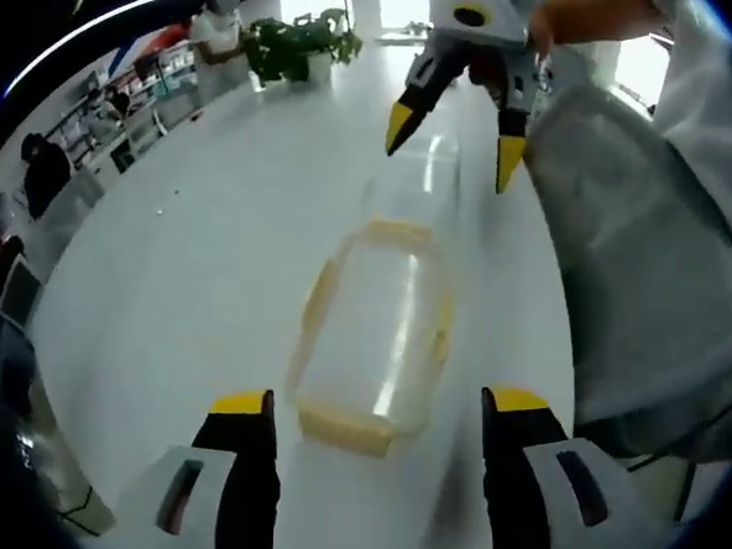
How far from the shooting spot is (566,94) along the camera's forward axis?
0.240m

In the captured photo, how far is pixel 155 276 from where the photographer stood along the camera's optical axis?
0.264m

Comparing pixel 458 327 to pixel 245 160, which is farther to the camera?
pixel 245 160

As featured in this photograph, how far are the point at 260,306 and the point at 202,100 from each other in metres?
2.527

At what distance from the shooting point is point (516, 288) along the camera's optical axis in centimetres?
21.3

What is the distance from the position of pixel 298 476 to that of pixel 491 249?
26.3 cm

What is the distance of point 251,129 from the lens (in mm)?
499

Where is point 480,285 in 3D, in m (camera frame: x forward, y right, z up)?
(0.220, 0.102, -0.010)

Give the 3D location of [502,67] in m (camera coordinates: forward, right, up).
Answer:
(0.144, 0.111, 0.172)

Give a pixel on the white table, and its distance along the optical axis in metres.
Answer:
(186, 257), 0.275 metres

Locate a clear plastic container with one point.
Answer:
[375, 330]

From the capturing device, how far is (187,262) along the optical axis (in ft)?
0.886

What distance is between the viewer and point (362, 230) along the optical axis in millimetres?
268

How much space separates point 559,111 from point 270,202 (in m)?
0.455

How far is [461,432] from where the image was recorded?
152 mm

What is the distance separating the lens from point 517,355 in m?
0.178

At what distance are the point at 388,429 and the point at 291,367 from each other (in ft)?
0.288

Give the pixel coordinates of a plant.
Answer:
(292, 46)

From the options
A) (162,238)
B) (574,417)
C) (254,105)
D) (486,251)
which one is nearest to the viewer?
(574,417)

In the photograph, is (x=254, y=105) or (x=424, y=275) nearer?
(x=424, y=275)
